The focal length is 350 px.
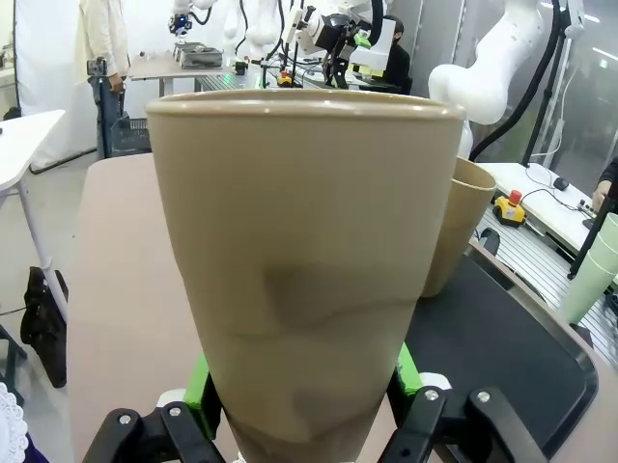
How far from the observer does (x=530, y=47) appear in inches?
23.55

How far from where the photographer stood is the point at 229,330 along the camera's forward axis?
0.247ft

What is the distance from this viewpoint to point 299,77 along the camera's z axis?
7.104ft

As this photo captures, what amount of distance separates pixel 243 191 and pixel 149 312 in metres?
0.33

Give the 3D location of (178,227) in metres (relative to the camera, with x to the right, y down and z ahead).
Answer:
(-0.026, -0.002, 0.068)

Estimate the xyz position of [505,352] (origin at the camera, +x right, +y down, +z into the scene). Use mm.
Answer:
(230, 136, 345)

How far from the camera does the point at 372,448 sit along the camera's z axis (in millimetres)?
247

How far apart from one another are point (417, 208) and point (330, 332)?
31 mm

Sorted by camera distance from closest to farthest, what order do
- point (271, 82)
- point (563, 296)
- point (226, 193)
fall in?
point (226, 193), point (563, 296), point (271, 82)

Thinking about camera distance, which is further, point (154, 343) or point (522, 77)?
point (522, 77)

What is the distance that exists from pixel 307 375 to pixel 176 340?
27.2cm

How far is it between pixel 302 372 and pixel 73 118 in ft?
9.84

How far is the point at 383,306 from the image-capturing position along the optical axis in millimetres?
73

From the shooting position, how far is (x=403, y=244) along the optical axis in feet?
0.21

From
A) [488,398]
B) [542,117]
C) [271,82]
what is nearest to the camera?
[488,398]

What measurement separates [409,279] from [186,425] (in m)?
0.07

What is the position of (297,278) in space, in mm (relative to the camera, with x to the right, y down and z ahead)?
(-2, 8, 64)

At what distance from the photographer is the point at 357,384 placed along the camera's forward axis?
85 mm

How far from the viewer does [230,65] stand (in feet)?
7.83

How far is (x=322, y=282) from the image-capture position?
0.06m

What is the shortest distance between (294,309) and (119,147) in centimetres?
212.1

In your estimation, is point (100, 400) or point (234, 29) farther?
point (234, 29)

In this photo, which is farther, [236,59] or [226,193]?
[236,59]
